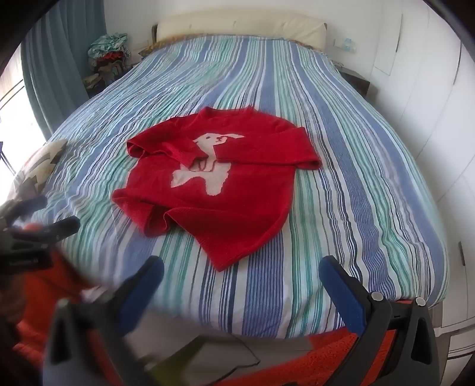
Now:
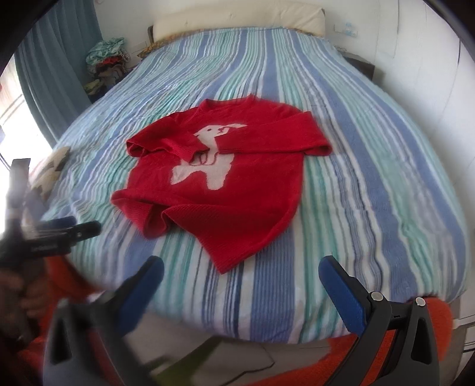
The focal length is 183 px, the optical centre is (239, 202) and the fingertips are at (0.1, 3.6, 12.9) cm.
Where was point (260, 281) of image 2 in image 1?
[253, 280]
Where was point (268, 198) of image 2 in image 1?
[262, 206]
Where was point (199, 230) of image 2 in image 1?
[198, 231]
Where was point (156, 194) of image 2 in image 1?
[157, 195]
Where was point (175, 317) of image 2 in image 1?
[173, 312]
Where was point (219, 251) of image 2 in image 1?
[217, 251]
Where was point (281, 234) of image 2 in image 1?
[272, 239]
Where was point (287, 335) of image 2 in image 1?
[275, 329]
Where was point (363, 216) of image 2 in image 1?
[346, 227]
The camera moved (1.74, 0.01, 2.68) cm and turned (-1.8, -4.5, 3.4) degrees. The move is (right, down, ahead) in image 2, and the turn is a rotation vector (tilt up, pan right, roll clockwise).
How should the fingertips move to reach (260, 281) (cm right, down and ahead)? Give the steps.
In image 1: (253, 280)
Lens distortion: too large to triangulate
Depth by eye ≈ 21.0 cm
Right of the camera ≈ 2.6 cm
Down from the camera ≈ 9.9 cm
From the fingertips = (right, down, depth) - fingertips = (2.6, 9.9, 21.0) - (0.1, 3.6, 12.9) = (2.5, 6.3, 8.1) cm
Is that point where the fingertips would close? no
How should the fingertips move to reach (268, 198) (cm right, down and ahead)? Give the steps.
In image 1: (262, 206)
Lens distortion: small
With the camera's turn undone = (262, 206) rotated by (1.8, 4.5, -3.4) degrees = (277, 198)
Shift in x = 277 - 268 = 9 px, too small to triangulate
Depth by eye ≈ 27.6 cm
Right of the camera = (x - centre x) · depth / focal length = (268 - 239) · 27.6 / 183 = 4.4 cm
Down from the camera = (y - centre y) · depth / focal length = (198 - 202) · 27.6 / 183 = -0.6 cm
From the fingertips = (right, down, depth) - fingertips = (4.4, -0.6, 27.6) - (0.1, 3.6, 12.9) = (4.3, -4.2, 14.7) cm
Is that point where the fingertips would close? no
